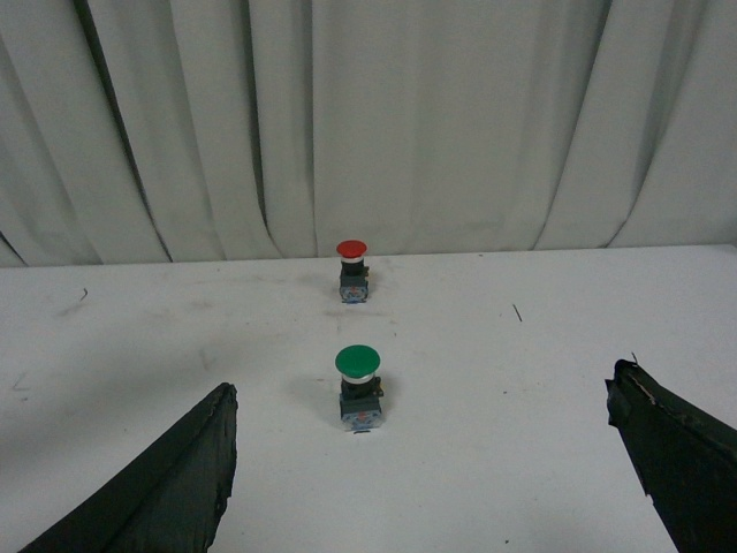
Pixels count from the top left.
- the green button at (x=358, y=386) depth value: 39 cm.
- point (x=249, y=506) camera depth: 36 cm.
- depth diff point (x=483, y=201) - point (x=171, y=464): 57 cm.
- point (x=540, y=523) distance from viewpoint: 34 cm.
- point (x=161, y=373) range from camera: 50 cm.
